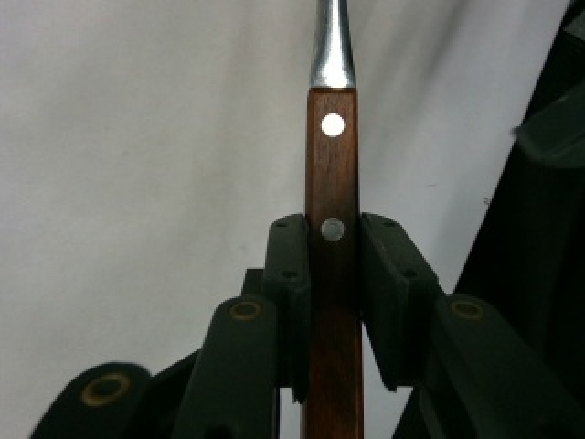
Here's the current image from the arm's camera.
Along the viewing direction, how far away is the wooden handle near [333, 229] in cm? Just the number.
8.8
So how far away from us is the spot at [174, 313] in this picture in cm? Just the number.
14.8
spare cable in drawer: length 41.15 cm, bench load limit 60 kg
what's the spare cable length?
The spare cable is 41.15 cm long.
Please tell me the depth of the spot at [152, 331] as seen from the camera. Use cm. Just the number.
14.6
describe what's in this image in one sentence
A black two-finger gripper is holding the brown wooden handle of a metal utensil over a white surface.
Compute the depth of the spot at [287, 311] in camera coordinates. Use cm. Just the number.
7.0
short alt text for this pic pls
Gripper holding a wood-handled utensil
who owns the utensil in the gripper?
Can't tell who owns it from the photo.
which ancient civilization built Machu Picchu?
The Inca
